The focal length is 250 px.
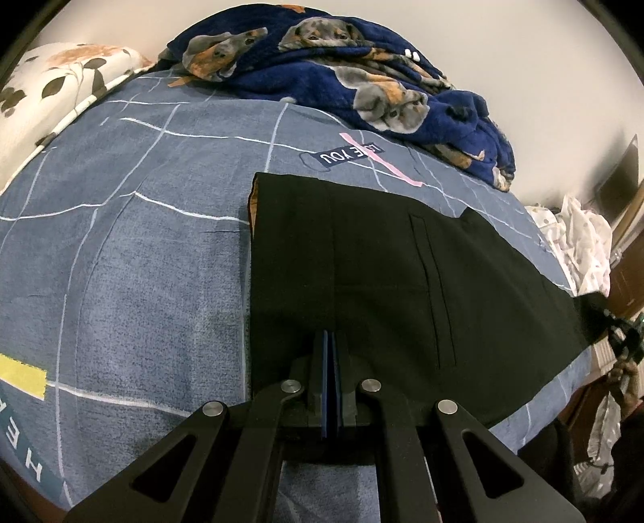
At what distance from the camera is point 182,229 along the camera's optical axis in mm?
131

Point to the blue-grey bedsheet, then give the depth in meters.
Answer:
[121,241], 0.099 meters

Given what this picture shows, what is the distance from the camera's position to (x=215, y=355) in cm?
10.5

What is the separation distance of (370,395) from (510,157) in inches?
30.91

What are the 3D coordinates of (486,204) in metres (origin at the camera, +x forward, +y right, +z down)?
(0.377, 0.305, -0.127)

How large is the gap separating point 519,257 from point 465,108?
29.2 centimetres

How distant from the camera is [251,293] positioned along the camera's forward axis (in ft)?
0.391

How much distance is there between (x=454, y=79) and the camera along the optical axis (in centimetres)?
40.7

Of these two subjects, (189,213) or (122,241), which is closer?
(122,241)

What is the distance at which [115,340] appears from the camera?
0.078 meters

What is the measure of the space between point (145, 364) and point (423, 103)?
472 mm

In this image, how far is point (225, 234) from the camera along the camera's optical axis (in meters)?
0.144

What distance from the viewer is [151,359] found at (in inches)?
3.34

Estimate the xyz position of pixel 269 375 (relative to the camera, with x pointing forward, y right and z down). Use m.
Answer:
(0.107, -0.025, 0.048)

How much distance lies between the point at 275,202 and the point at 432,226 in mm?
135

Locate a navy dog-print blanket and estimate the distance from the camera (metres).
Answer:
(342, 89), 0.285 metres

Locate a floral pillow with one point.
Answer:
(48, 93)

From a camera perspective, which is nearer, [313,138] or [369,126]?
[313,138]

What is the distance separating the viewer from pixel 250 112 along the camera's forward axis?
23.9 centimetres

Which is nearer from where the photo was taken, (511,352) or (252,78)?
(511,352)
